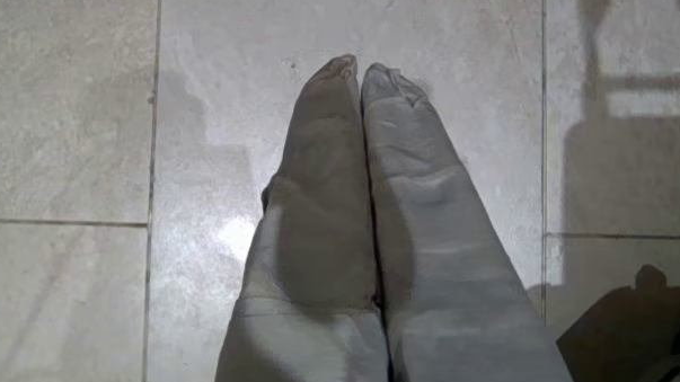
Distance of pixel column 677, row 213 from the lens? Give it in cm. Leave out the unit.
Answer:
65.5
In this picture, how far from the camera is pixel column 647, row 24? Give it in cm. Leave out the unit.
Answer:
65.3
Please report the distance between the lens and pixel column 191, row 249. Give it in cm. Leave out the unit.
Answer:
63.1
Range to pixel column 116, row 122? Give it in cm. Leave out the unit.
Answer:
62.6
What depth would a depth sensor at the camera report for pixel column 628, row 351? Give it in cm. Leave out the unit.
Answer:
65.2
